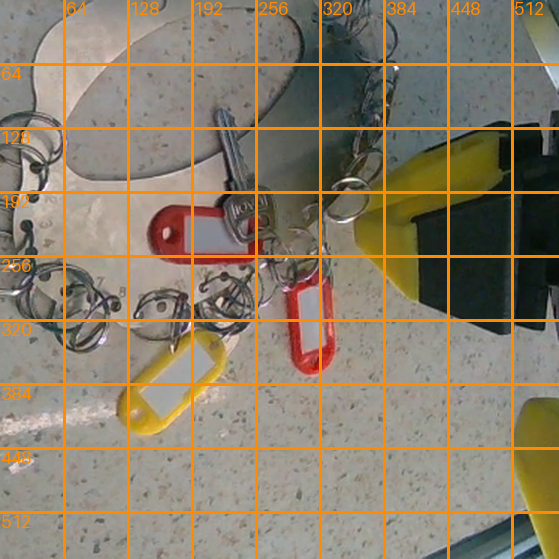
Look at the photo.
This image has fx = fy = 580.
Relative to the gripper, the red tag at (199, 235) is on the left.
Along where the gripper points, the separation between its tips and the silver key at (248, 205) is 5.6 inches.
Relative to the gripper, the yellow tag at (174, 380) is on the left.
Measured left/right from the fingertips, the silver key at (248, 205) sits 0.4 inches to the right.
